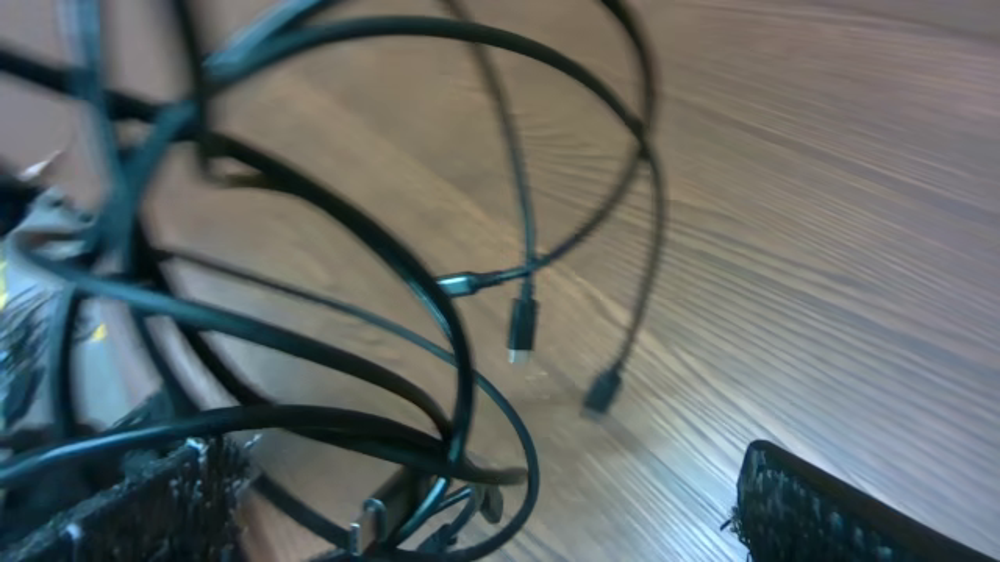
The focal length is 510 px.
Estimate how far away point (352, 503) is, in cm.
41.6
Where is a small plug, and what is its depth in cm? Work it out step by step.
Location: (602, 392)
Edge pixels: (591, 412), (618, 366)
Size in pixels = √((618 − 591)² + (412 − 366)²) = 53 px
Real size ≈ 4.1 cm
Distance from the camera = focal length × real size ÷ size in pixels = 510 × 4.1 ÷ 53 = 39.5 cm
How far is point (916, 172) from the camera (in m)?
0.388
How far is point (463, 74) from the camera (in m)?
0.647
